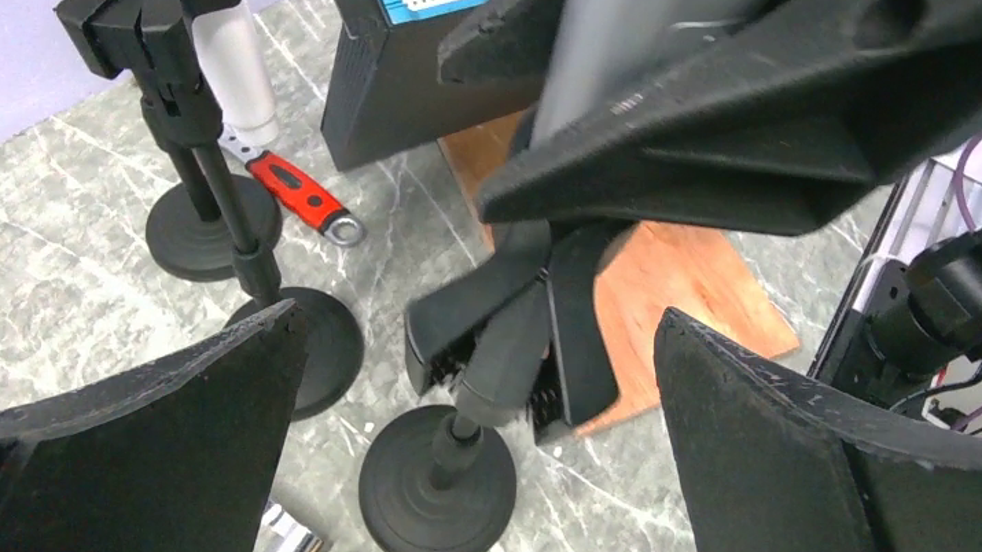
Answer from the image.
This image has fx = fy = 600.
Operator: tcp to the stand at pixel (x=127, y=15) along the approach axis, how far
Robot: Approx. 4.2 inches.
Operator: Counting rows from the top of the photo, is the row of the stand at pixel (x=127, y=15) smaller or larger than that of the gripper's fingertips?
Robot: Smaller.
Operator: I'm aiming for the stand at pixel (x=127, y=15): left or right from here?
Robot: Left.
